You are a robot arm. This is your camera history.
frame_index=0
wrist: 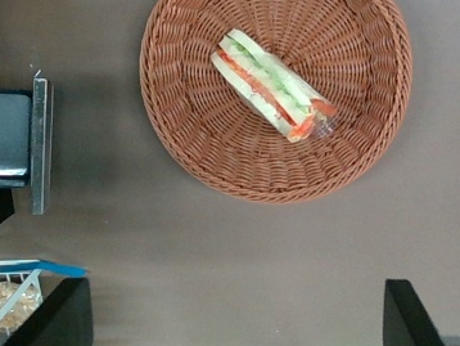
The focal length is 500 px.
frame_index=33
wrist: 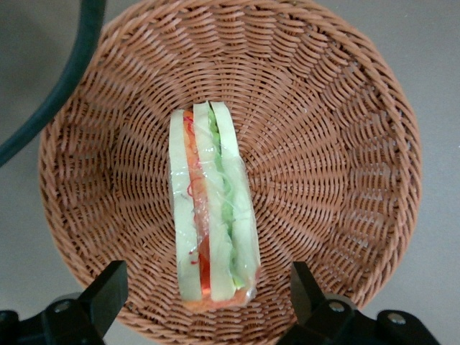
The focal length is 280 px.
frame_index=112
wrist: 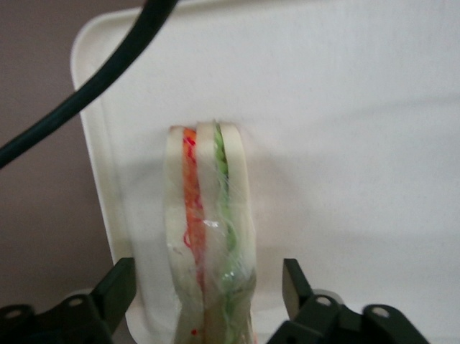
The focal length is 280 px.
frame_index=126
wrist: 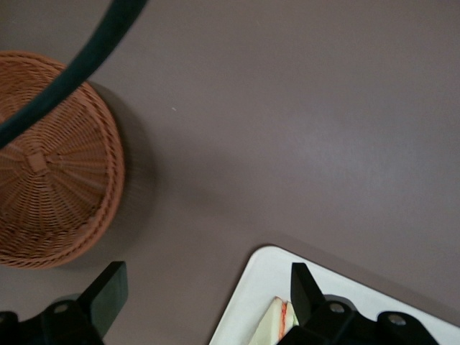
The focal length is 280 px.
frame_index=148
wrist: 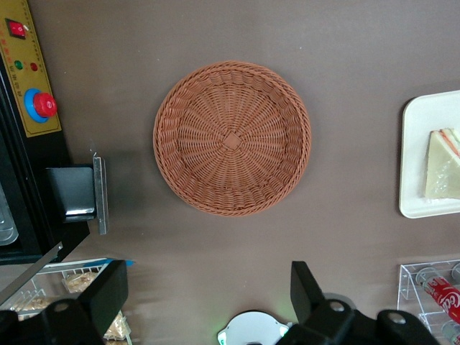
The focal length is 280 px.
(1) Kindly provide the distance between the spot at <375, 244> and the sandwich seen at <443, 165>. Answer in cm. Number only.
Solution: 22.3
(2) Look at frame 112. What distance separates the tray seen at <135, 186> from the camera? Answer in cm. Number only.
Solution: 21.1
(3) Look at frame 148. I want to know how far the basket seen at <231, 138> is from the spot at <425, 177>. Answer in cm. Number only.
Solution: 42.4
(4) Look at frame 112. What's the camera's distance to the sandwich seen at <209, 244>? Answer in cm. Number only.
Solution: 16.1
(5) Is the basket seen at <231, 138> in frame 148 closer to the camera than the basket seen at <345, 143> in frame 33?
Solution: No
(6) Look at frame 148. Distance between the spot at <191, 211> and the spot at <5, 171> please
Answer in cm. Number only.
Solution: 33.7
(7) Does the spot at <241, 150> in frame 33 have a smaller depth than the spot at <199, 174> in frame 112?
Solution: No
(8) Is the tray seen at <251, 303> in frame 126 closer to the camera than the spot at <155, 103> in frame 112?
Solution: No
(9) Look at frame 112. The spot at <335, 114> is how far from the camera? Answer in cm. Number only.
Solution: 18.2
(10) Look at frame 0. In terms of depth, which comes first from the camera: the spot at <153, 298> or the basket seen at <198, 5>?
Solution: basket seen at <198, 5>
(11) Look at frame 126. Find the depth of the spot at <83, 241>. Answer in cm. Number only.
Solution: 37.1
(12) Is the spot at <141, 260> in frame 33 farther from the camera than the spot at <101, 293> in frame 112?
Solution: Yes
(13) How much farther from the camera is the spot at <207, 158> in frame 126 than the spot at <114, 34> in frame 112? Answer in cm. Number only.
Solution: 22.1
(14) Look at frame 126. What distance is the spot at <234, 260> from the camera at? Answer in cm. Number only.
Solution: 42.2
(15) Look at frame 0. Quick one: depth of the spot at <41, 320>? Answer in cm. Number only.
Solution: 13.1
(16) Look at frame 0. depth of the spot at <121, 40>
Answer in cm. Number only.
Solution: 59.1
